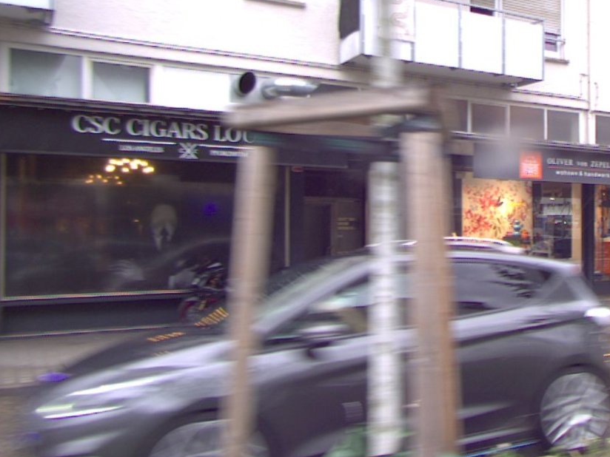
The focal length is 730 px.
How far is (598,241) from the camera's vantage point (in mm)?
16798

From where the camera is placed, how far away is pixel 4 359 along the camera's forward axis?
399 inches

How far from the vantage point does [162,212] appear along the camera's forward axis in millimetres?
12789

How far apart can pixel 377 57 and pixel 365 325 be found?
7.68 feet

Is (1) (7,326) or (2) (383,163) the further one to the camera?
(1) (7,326)

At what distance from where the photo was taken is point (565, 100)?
1564 cm

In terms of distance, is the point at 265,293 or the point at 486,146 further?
the point at 486,146

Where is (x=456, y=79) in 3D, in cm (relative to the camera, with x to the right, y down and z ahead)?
(310, -295, 1469)

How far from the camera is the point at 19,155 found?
1208 centimetres

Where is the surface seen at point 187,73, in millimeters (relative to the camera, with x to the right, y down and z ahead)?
(-1865, -2506, 12927)

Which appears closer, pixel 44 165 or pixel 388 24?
pixel 388 24

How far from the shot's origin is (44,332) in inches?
479

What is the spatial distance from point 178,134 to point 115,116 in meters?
0.81

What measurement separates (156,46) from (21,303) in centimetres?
438

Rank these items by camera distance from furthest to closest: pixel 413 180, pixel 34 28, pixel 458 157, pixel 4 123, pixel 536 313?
1. pixel 458 157
2. pixel 34 28
3. pixel 4 123
4. pixel 536 313
5. pixel 413 180

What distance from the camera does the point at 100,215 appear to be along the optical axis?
1253 cm

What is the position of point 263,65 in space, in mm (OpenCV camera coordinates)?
(-655, -2755, 13274)

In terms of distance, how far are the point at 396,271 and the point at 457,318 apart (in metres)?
2.93

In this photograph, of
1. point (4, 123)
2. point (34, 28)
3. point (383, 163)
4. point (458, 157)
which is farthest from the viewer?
point (458, 157)

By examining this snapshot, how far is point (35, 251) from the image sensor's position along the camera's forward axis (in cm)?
1216

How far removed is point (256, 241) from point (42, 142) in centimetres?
813

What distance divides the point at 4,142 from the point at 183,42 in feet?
12.8

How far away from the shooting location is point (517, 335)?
4723 mm
